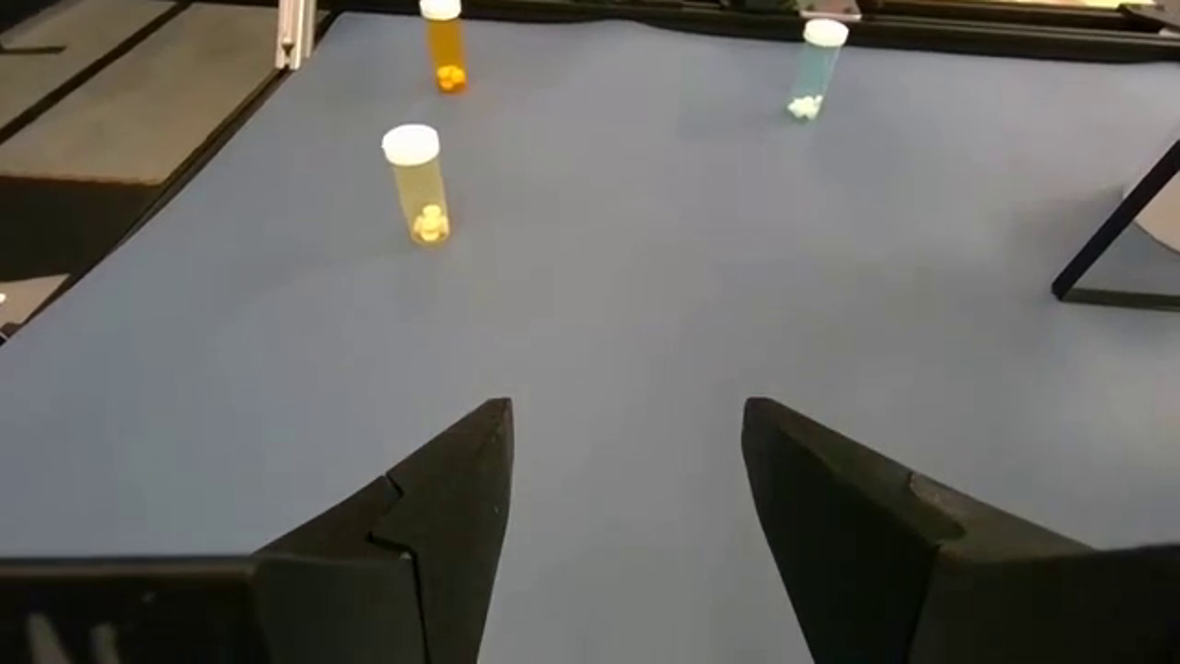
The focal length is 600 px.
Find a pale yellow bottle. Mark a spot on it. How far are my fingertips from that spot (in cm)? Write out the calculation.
Where the fingertips would meet: pixel (644, 430), depth ≈ 10.9 cm
Pale yellow bottle: pixel (412, 139), depth ≈ 29.6 cm
Forward = object depth - fingertip depth = 29.6 - 10.9 = 18.7 cm
Right of the fingertips ≈ -9.7 cm
Down from the fingertips ≈ -11.2 cm
Total distance = sqrt(forward^2 + right^2 + down^2) = sqrt(18.7^2 + (-9.7)^2 + (-11.2)^2) = 23.9 cm
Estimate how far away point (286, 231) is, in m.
0.339
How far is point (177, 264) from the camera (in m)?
0.320
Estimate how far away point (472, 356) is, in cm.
28.2
